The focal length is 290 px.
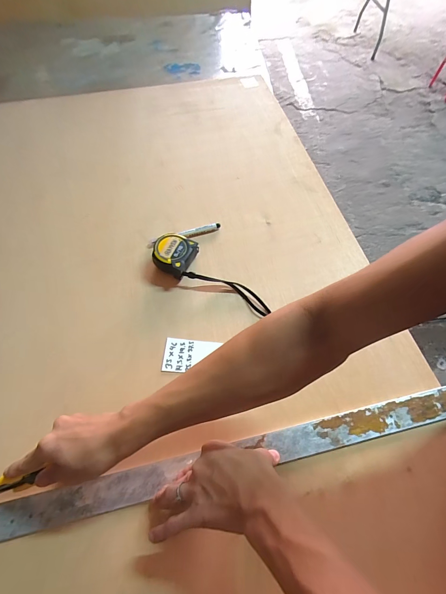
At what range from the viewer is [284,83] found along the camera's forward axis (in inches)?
87.92

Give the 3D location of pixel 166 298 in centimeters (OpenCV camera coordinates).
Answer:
(-9.5, 0.3, 47.9)

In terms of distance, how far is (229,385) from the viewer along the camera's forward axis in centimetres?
27.9

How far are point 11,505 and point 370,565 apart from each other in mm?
414

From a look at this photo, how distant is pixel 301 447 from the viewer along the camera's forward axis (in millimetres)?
374

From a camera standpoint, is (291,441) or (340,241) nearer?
(291,441)

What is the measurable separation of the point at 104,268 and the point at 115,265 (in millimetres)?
19

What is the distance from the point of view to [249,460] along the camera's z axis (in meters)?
0.287

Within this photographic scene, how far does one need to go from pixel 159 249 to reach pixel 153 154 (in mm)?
305

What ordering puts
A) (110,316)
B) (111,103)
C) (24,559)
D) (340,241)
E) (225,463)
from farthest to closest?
(111,103), (340,241), (110,316), (24,559), (225,463)

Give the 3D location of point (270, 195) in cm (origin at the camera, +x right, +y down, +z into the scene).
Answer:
(10.0, -21.3, 60.3)

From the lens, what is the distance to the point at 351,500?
35.0cm

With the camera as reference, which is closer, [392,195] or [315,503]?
[315,503]

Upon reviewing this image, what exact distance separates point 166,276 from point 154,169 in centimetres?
27.9

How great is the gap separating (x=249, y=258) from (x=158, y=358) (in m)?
0.234

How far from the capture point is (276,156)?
656 millimetres

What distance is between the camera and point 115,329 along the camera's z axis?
1.472 feet

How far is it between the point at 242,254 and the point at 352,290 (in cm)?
30.4

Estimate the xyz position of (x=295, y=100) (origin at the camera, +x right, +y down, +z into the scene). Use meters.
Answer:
(0.548, -1.490, 2.174)

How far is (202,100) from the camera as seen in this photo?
75.4cm

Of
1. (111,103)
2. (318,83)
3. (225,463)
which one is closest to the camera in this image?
(225,463)

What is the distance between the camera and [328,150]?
1.908 m

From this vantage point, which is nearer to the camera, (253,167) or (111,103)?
(253,167)
